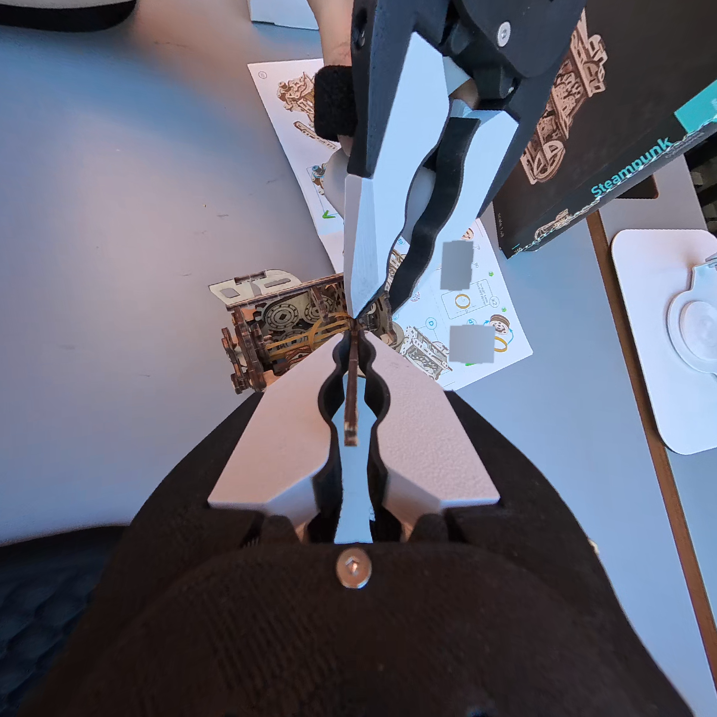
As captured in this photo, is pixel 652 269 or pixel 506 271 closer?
pixel 506 271

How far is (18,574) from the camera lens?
148 millimetres

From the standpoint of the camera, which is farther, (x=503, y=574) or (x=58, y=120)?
(x=58, y=120)

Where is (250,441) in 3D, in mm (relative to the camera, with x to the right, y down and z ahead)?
(-28, 22, 78)

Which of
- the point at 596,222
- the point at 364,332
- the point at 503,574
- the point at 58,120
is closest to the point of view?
the point at 503,574

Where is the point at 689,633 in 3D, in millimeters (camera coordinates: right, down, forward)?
(281, 233, 255)

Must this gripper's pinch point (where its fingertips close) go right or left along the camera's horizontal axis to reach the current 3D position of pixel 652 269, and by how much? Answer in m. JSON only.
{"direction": "right", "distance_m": 0.305}

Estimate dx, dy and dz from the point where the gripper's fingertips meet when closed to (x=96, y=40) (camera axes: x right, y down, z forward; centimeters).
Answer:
(-18.7, -21.6, 6.4)

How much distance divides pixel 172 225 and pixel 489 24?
0.676ft

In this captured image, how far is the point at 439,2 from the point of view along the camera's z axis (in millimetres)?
90

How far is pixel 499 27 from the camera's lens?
0.100m

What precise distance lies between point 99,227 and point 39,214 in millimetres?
33

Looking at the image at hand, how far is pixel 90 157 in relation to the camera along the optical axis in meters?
0.204

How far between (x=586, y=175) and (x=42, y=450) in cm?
36.8

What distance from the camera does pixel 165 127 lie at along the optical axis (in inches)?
8.62

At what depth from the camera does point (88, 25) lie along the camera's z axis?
0.213m

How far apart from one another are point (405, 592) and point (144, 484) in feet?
0.644

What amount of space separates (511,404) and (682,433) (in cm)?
18.5

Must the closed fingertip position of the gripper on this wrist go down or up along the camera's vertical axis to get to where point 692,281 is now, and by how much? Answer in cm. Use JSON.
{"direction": "up", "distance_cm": 6.9}

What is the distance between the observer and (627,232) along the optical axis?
0.311 metres

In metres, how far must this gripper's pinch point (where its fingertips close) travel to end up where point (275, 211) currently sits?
0.139

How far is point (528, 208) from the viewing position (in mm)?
239

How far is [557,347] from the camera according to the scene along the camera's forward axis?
0.271 metres

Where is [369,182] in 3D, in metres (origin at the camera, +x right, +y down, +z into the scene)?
(0.004, -0.065, 0.110)

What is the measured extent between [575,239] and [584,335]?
0.097m

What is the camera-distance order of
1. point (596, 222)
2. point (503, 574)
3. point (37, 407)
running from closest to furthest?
point (503, 574) < point (37, 407) < point (596, 222)
